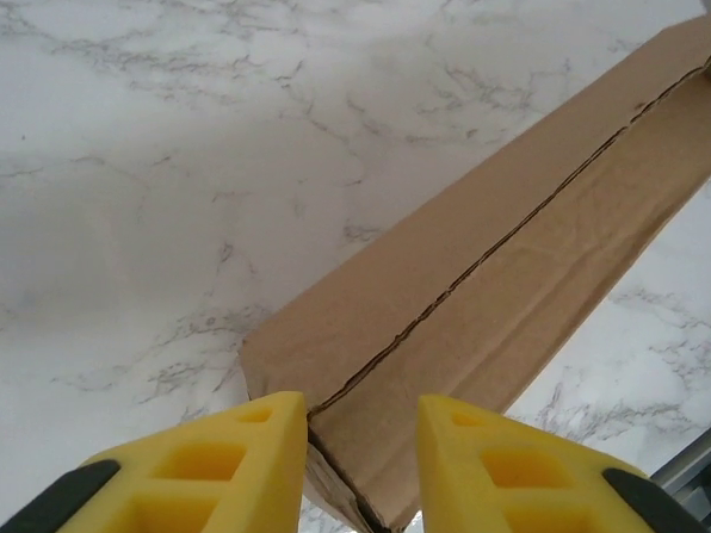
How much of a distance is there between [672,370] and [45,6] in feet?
1.790

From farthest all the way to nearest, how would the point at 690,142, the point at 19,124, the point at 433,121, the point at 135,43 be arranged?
the point at 433,121, the point at 135,43, the point at 19,124, the point at 690,142

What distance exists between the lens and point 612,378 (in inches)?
14.70

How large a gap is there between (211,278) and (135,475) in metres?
0.237

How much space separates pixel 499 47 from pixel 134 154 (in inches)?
12.95

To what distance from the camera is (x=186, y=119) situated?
30.9cm

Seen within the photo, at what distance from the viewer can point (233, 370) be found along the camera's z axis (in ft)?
0.919

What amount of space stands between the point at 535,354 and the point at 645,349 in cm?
30.6

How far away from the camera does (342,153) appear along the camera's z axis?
0.343 metres

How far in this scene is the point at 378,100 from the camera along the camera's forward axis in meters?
0.366

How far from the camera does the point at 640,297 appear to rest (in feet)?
1.335

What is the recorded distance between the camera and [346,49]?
0.368 meters

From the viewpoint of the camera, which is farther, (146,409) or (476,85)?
(476,85)

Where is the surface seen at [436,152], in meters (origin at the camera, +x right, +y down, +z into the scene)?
(0.064, -0.091, 0.372)

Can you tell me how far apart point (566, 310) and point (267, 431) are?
129 mm

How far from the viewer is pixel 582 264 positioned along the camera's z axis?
0.574 feet

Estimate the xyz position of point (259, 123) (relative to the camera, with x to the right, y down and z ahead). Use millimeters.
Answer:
(-67, -100, 327)

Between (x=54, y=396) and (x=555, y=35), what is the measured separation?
511 mm

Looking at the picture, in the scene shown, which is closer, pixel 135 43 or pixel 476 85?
pixel 135 43

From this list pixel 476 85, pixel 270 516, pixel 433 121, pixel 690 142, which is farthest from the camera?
pixel 476 85

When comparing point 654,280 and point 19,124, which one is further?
point 654,280

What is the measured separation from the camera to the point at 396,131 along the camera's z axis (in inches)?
14.32

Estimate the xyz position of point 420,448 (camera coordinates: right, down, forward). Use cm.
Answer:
(1.3, 3.6, 9.2)
